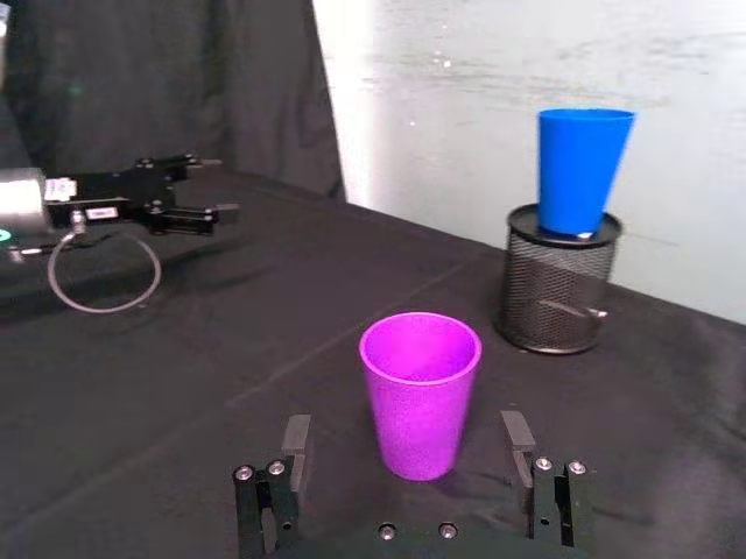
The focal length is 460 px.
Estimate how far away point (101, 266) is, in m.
0.537
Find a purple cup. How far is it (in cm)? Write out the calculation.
Pixel: (421, 355)
Endpoints: (391, 469), (429, 313)
Size in the image = sqrt((429 - 391)^2 + (469 - 313)^2) = 161 px
Physical size ≈ 9.3 cm
Distance = focal length * physical size / size in the image = 460 * 9.3 / 161 = 26.6 cm
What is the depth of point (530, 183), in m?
0.785
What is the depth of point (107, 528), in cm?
24.4
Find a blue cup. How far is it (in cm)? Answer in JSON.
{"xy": [581, 140], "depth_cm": 29.8}
